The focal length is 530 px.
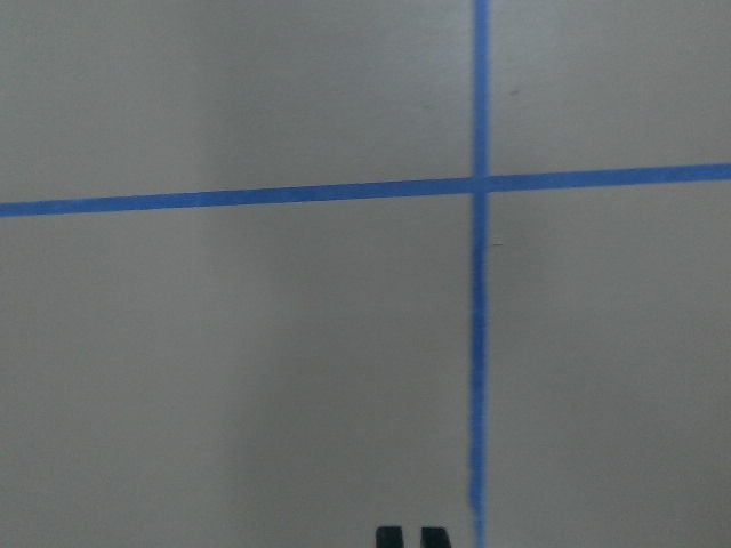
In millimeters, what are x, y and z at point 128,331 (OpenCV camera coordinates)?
(-160, 40, 355)

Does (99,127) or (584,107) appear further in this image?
(99,127)

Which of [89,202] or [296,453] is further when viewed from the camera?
[89,202]

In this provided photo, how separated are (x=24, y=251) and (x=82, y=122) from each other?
0.10 meters

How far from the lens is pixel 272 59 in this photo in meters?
0.35

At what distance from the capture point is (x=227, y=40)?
13.94 inches

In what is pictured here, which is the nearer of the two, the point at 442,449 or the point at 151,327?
the point at 442,449

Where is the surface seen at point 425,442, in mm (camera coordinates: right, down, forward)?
(38, 107, 332)

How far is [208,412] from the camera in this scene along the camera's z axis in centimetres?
34.7

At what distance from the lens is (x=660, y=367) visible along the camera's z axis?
12.56 inches

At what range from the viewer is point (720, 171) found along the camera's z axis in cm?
31.9

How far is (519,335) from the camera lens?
0.33 metres

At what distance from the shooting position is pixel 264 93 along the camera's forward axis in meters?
0.35

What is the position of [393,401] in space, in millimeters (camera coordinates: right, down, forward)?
(18, 82, 334)

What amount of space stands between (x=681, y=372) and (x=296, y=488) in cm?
24.9

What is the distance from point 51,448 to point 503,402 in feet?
0.99

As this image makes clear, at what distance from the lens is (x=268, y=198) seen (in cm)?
34.8

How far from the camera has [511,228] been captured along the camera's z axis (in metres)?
0.33

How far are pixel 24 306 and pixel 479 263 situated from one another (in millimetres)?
311

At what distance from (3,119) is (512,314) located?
1.227 feet

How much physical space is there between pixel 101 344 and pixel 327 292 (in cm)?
15.9
